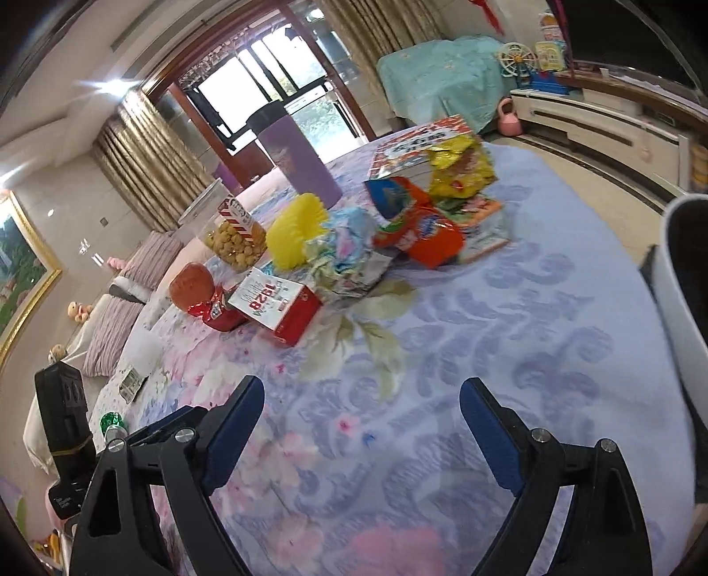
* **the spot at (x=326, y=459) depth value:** 13 centimetres.
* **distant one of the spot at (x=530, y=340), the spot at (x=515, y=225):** The spot at (x=515, y=225).
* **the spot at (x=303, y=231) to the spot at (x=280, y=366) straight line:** 15 centimetres.
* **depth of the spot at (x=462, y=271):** 17 centimetres.
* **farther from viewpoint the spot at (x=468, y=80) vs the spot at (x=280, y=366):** The spot at (x=468, y=80).
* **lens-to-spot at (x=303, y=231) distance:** 28 centimetres.
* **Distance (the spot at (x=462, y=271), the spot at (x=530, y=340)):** 7 centimetres.
